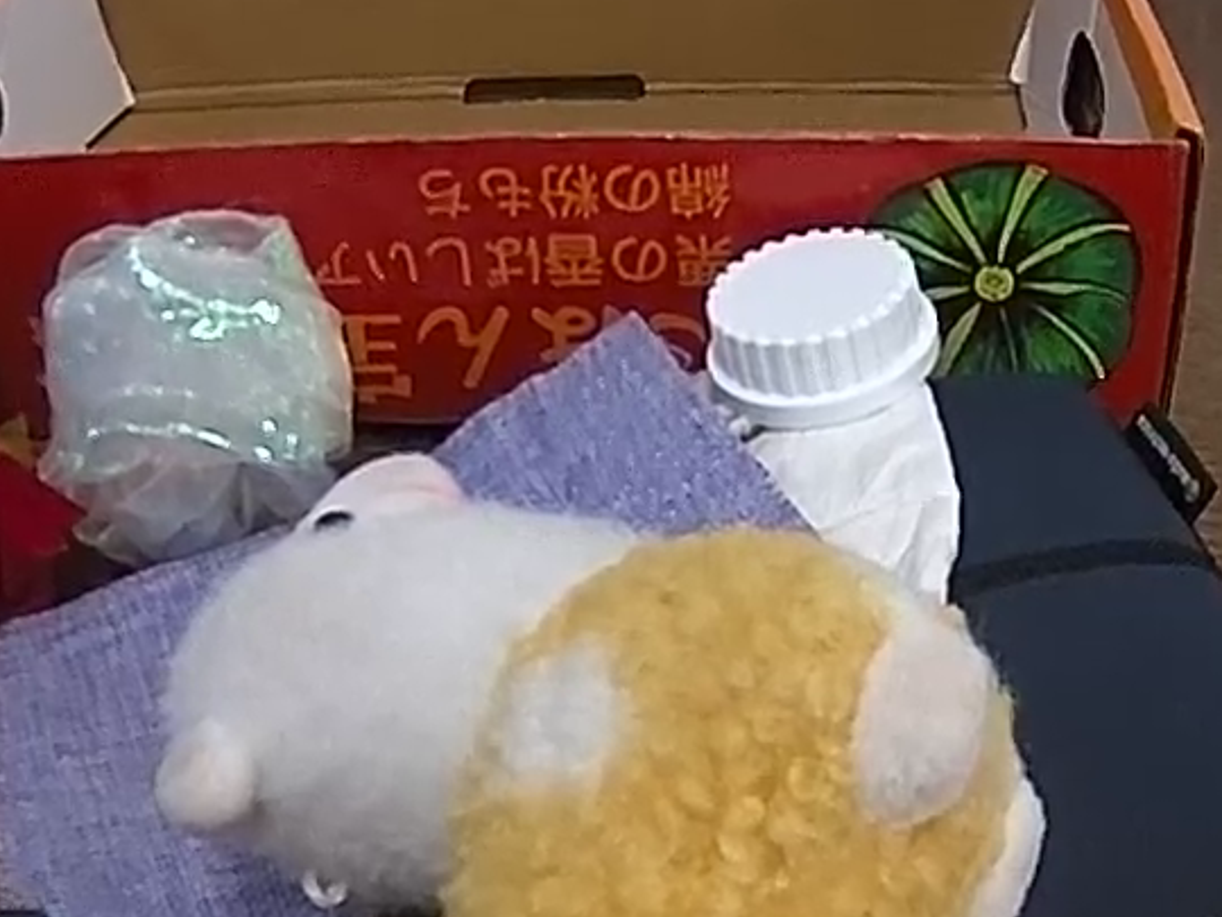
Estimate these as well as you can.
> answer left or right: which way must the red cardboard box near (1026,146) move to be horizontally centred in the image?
left
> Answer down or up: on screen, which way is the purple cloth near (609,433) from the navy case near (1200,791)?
up
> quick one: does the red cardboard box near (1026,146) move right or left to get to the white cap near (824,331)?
left
